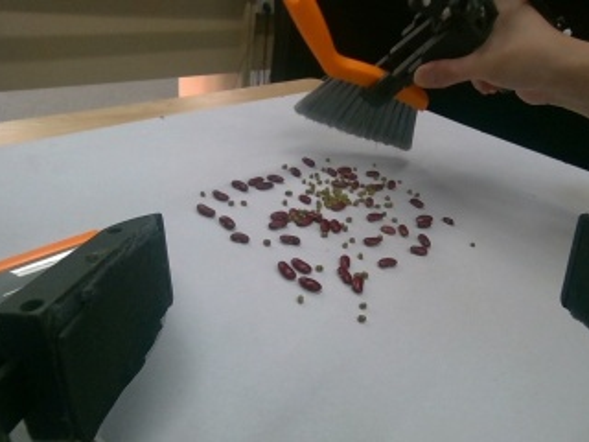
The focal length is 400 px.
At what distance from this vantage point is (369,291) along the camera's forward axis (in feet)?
0.90

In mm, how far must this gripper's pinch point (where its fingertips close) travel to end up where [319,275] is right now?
174

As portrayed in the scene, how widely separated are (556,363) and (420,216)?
0.530ft

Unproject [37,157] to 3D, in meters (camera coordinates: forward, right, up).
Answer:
(0.365, -0.225, 0.056)

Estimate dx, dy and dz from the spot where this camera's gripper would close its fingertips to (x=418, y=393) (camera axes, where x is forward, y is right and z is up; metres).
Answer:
(0.101, 0.049, -0.088)

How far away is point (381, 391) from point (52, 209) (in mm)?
264

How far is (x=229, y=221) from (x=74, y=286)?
0.825 feet

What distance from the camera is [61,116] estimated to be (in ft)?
1.56

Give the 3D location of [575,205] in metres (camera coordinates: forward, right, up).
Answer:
(0.434, 0.323, 0.018)

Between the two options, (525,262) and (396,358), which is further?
(525,262)

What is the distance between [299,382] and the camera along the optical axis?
0.21 metres

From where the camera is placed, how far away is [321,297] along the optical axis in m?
0.26

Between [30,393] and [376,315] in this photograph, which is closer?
[30,393]

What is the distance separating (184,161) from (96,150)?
0.08 meters

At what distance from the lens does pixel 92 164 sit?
368mm

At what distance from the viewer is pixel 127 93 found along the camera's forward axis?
5.215 feet

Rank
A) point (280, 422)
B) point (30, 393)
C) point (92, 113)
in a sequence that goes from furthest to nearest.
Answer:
point (92, 113)
point (280, 422)
point (30, 393)

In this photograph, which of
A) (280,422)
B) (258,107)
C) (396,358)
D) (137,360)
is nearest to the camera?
(137,360)

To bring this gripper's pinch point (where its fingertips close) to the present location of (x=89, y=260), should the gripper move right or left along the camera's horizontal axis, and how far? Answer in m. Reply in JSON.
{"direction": "left", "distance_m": 0.054}

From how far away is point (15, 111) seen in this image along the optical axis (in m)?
1.37

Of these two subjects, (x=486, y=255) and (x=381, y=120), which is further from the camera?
(x=381, y=120)

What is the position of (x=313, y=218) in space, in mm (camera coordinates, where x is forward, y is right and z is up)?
(338, 17, 2)

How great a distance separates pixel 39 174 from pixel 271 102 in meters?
0.33

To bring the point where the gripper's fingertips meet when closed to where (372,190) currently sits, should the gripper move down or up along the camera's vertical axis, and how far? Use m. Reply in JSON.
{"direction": "up", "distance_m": 0.036}

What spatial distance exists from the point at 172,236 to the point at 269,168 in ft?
0.47

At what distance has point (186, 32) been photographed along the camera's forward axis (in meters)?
1.62

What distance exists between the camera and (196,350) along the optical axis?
22.0 cm
